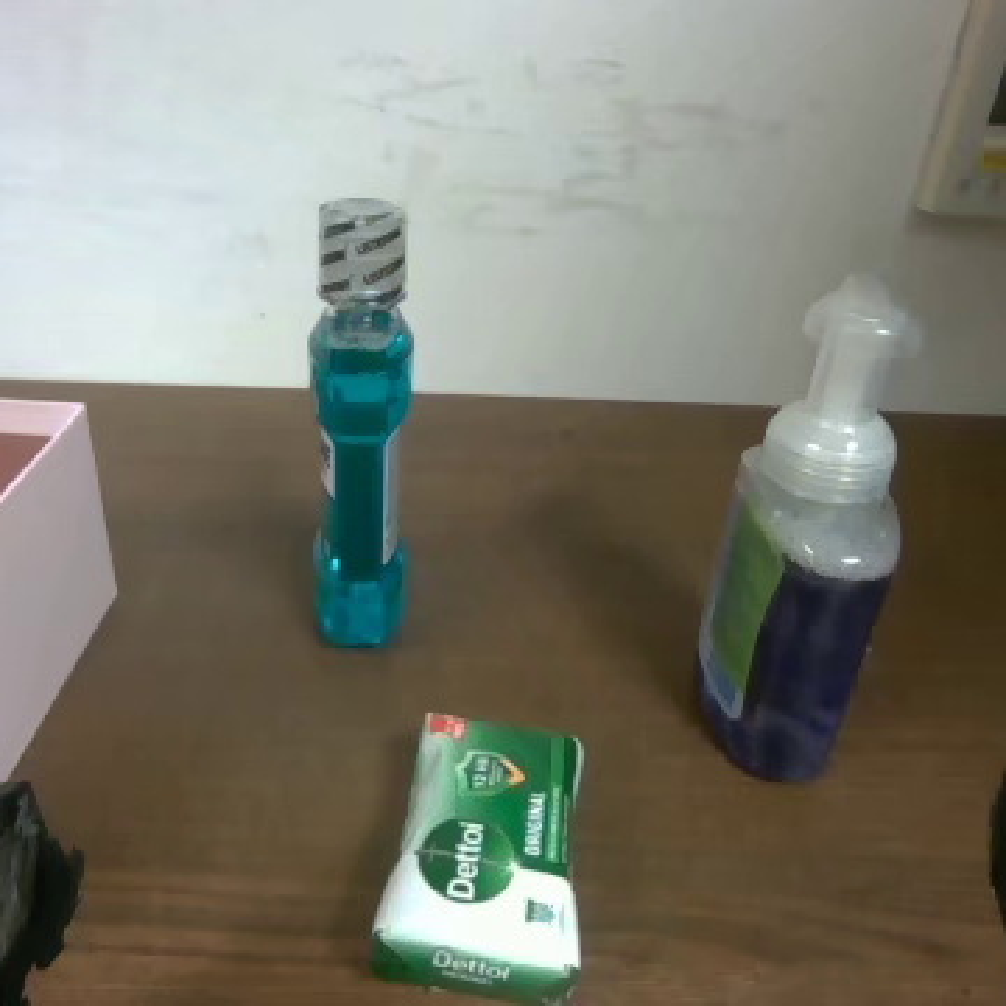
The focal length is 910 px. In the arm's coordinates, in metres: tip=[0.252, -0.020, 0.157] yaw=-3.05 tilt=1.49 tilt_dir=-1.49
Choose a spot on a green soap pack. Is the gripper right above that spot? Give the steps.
Green soap pack: at (476, 923)
Where the gripper would land: below the picture
Error right in the picture ≈ 0.006 m
Error up in the picture ≈ 0.091 m
Picture right, in the arm's axes = (cos(yaw), sin(yaw)) = (cos(-3.05), sin(-3.05)) = (-0.996, -0.091)
Picture up, in the arm's axes = (-sin(yaw), cos(yaw)) = (0.091, -0.996)
Move = error right × picture right + error up × picture up = 0.006 × (-0.996, -0.091) + 0.091 × (0.091, -0.996) = (0.002, -0.091) m
Target = tip + move = (0.252, -0.020) + (0.002, -0.091) = (0.254, -0.111) m
Distance to move = √(0.002² + (-0.091)²) = 0.091 m
Lined up (within 0.02 m)? 0.091 ≥ 0.02, so no
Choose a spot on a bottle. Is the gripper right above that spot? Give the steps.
Bottle: at (811, 543)
Where the gripper would land: below the picture
Error right in the picture ≈ 0.111 m
Error up in the picture ≈ 0.186 m
Picture right, in the arm's axes = (cos(yaw), sin(yaw)) = (cos(-3.05), sin(-3.05)) = (-0.996, -0.091)
Picture up, in the arm's axes = (-sin(yaw), cos(yaw)) = (0.091, -0.996)
Move = error right × picture right + error up × picture up = 0.111 × (-0.996, -0.091) + 0.186 × (0.091, -0.996) = (-0.094, -0.195) m
Target = tip + move = (0.252, -0.020) + (-0.094, -0.195) = (0.158, -0.215) m
Distance to move = √((-0.094)² + (-0.195)²) = 0.216 m
Lined up (within 0.02 m)? 0.216 ≥ 0.02, so no
